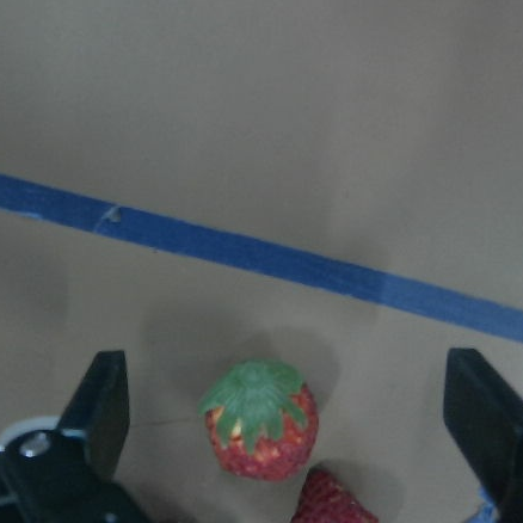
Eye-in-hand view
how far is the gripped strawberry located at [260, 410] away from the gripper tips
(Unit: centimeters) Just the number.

1.9

